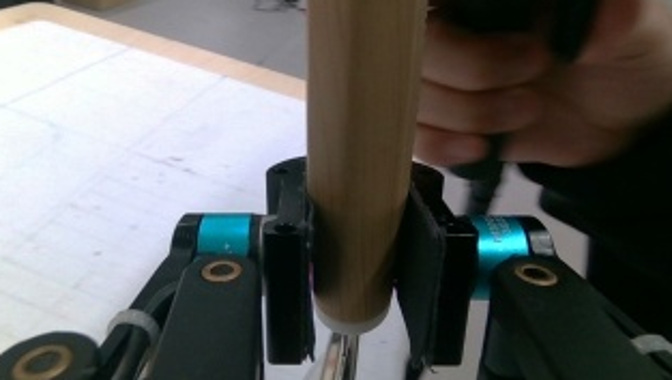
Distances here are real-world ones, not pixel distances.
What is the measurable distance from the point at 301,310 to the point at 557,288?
4.0cm

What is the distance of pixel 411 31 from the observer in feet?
0.24

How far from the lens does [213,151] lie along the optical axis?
16.11 inches

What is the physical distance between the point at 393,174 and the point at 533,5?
0.329 ft

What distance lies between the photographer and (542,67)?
157 millimetres

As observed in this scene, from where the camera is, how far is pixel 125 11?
2375 mm

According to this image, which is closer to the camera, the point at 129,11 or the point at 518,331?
the point at 518,331

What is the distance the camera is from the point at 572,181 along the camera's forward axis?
21.5cm

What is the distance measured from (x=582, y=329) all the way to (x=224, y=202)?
1.034ft

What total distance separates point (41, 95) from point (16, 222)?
7.08 inches

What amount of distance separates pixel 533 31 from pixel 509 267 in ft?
0.35

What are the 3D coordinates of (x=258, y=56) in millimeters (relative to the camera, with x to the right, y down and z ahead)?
(-388, -666, 2292)

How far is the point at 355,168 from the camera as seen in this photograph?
0.268 feet

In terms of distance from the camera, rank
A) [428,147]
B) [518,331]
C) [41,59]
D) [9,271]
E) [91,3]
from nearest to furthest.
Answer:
[518,331], [428,147], [9,271], [41,59], [91,3]

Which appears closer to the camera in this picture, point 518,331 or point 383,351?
point 518,331

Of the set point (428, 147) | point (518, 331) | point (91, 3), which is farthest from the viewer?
point (91, 3)

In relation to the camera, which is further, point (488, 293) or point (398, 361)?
point (398, 361)

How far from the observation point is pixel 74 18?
586 mm

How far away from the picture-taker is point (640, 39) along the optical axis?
0.510 feet

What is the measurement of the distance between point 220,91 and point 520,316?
1.584ft

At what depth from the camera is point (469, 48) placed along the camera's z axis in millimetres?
150

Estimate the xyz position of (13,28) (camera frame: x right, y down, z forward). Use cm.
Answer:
(-37.8, -18.9, 51.4)

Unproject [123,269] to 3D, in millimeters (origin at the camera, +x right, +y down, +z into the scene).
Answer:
(-131, 49, 281)
